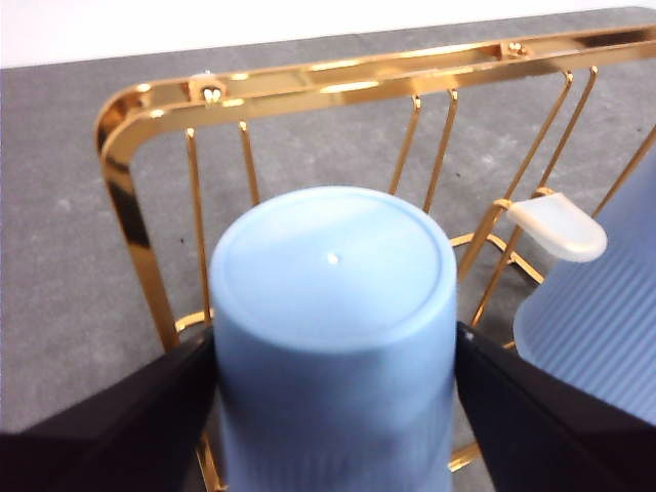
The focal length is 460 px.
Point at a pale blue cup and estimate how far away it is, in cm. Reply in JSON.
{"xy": [333, 277], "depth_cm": 9.6}
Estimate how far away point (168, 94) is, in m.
0.110
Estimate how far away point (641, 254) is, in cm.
16.2
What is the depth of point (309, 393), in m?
0.089
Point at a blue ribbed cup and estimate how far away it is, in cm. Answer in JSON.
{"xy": [586, 325], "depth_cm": 18.6}
